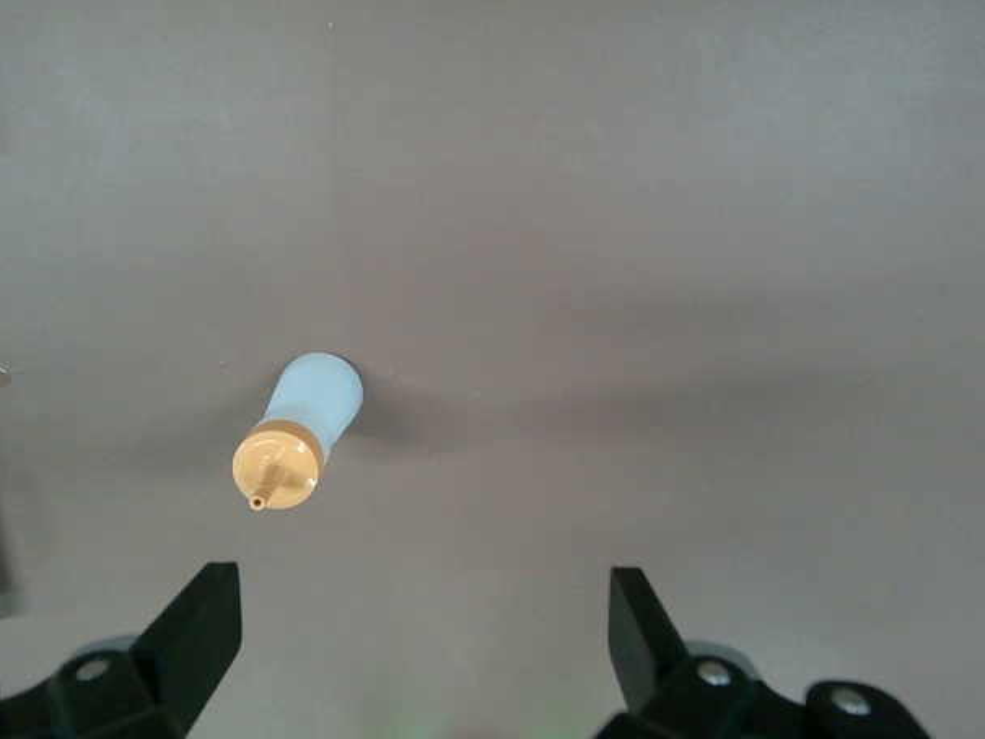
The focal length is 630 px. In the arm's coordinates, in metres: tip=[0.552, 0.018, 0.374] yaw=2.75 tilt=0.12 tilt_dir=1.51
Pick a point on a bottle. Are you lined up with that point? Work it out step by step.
Bottle: at (280, 458)
Spot straight below the gripper: (436, 322)
Offset right in the picture ≈ -0.094 m
Offset up in the picture ≈ -0.052 m
Picture right, in the arm's axes = (cos(yaw), sin(yaw)) = (cos(2.75), sin(2.75)) = (-0.924, 0.382)
Picture up, in the arm's axes = (-sin(yaw), cos(yaw)) = (-0.382, -0.924)
Move = offset right × picture right + offset up × picture up = -0.094 × (-0.924, 0.382) + (-0.052) × (-0.382, -0.924) = (0.107, 0.012) m
New position = tip + move = (0.552, 0.018) + (0.107, 0.012) = (0.659, 0.030) m
Length of the move = √(0.107² + 0.012²) = 0.108 m
Lined up (within 0.02 m)? 0.108 ≥ 0.02, so no
